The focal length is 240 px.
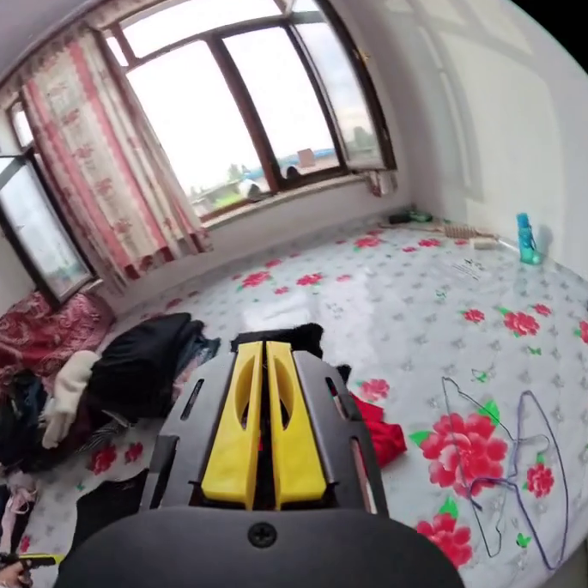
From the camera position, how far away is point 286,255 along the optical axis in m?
1.731

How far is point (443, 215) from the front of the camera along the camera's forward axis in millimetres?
1714

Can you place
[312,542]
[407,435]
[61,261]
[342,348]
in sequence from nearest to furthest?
[312,542]
[407,435]
[342,348]
[61,261]

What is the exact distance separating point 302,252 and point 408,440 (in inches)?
54.43

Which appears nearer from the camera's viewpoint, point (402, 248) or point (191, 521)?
point (191, 521)

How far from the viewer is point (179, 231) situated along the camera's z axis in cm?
154.8

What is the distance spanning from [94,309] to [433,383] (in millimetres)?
2148

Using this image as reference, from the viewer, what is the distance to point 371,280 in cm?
116.6

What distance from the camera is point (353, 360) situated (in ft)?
2.413

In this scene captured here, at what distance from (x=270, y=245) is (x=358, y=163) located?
0.937 meters

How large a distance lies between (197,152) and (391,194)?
5.011ft

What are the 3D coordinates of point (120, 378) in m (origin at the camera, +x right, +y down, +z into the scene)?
(-0.481, 0.217, 0.527)

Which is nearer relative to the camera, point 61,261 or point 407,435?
point 407,435

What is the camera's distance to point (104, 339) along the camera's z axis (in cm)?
137.1

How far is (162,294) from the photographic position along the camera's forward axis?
1702mm

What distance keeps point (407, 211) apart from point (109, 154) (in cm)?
231.7

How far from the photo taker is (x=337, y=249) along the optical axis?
1611mm

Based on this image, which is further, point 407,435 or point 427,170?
point 427,170

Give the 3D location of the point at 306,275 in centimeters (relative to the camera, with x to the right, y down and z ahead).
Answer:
(7.2, -10.1, 136.0)

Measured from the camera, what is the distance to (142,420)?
674 mm

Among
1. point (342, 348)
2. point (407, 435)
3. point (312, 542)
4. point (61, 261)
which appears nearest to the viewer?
point (312, 542)

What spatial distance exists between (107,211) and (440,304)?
201.6 centimetres

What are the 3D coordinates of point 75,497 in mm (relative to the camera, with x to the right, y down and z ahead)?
(-718, 645, 374)
